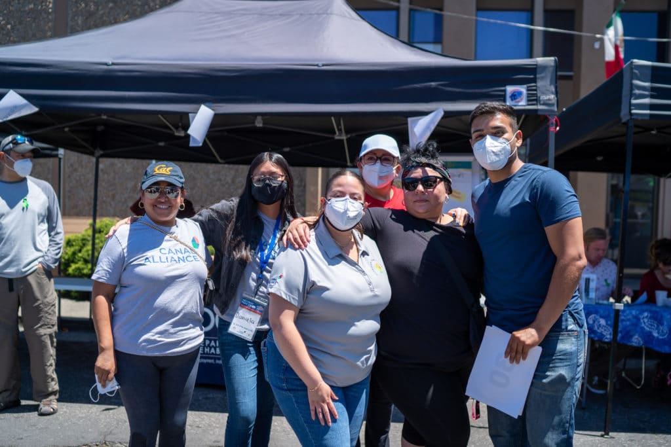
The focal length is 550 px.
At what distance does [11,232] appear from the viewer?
4.32 metres

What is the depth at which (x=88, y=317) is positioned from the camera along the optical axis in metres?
8.12

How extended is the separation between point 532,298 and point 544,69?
8.64 feet

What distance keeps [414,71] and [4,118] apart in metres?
3.36

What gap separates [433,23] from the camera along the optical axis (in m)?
13.4

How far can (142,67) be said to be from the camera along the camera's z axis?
15.1ft

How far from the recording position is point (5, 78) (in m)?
4.65

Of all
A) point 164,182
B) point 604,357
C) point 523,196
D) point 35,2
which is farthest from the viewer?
point 35,2

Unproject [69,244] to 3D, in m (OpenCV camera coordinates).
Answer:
(-4.95, 0.39, 10.30)

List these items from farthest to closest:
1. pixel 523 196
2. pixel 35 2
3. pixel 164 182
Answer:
pixel 35 2
pixel 164 182
pixel 523 196

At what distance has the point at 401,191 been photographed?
3295mm

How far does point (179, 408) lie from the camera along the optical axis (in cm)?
278

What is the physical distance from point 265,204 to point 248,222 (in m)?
0.13

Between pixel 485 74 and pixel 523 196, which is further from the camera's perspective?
pixel 485 74

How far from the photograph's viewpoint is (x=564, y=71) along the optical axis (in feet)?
43.5

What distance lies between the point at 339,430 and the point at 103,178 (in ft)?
38.1

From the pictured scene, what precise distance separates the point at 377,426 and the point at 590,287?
321 centimetres

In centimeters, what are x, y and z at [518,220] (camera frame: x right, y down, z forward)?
(78, -1, 235)

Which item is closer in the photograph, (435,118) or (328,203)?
(328,203)

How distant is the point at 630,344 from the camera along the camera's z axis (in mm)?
4875

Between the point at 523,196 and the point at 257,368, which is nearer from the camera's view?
the point at 523,196

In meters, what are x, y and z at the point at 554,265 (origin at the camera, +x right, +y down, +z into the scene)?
(0.93, 0.18, 2.35)

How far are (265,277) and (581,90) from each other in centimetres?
1182
